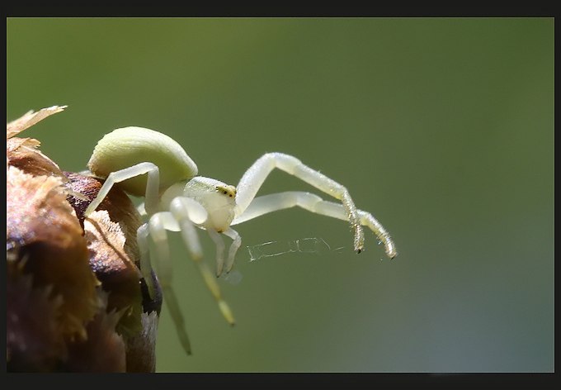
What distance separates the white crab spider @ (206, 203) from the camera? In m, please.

0.068 meters

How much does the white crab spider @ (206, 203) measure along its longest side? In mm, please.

18 millimeters

